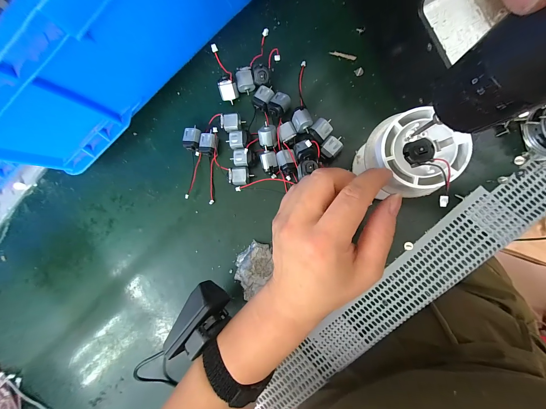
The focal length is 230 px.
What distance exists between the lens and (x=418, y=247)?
0.229m

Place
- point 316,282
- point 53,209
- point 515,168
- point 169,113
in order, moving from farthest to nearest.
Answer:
point 53,209 → point 169,113 → point 515,168 → point 316,282

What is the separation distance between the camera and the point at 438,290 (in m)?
0.223

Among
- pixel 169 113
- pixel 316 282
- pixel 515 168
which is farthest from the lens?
pixel 169 113

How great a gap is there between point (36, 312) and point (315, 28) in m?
0.526

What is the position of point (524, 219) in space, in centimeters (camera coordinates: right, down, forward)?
(22.7, 1.4, 20.8)

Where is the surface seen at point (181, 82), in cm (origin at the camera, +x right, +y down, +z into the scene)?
(-10.7, -14.3, 27.1)

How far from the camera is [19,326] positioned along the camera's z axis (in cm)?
33.1

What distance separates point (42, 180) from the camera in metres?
0.306

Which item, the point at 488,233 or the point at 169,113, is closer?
the point at 488,233

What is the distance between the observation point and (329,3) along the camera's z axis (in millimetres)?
243

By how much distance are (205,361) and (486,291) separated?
0.362 m

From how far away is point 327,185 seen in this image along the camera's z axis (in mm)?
143

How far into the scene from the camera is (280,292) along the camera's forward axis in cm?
17.3

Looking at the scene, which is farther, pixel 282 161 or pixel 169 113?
pixel 169 113

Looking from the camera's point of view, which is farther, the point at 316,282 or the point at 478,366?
the point at 478,366

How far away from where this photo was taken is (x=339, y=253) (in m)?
0.132

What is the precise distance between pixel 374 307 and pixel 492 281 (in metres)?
0.215

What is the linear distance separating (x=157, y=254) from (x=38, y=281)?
0.198m

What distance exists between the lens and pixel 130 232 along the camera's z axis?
0.288 meters

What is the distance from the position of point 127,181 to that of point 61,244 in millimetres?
137

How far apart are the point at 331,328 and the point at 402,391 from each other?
8.1 centimetres

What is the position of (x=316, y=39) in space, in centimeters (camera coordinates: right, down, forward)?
(4.7, -17.7, 24.8)
